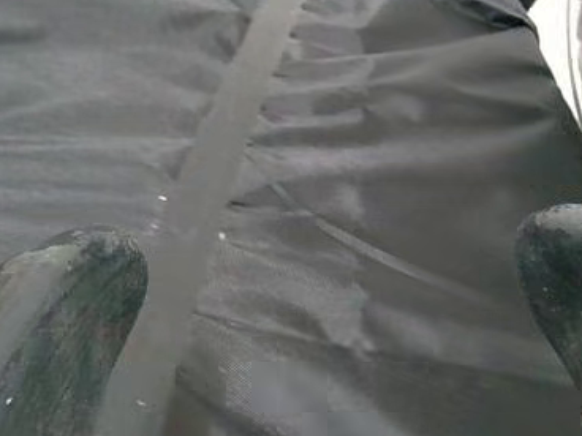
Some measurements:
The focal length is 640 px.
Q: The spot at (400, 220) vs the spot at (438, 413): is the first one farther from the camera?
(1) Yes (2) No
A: (1)
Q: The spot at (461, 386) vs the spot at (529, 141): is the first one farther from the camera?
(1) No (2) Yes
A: (1)
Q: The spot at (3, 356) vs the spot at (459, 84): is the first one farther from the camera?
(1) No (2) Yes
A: (1)
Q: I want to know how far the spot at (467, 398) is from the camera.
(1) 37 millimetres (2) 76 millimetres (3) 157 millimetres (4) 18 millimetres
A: (3)
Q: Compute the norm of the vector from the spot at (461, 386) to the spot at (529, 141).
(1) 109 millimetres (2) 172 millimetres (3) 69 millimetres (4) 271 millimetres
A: (1)
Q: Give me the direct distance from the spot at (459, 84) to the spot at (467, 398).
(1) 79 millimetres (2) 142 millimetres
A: (2)
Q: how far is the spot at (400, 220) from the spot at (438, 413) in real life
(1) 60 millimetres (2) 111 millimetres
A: (1)
